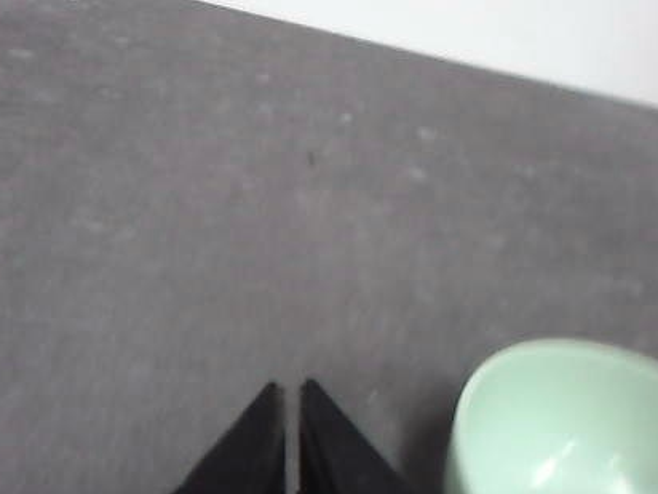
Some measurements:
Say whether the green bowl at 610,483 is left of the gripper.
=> Nope.
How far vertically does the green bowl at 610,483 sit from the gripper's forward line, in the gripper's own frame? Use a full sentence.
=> The tool-frame vertical offset from the gripper line to the green bowl at 610,483 comes out to 12.7 cm down.
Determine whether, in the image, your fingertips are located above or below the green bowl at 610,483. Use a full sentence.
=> In the image, the fingertips are above the green bowl at 610,483.
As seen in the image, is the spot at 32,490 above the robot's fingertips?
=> Nope.
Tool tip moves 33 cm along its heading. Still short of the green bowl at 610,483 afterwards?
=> Nope.
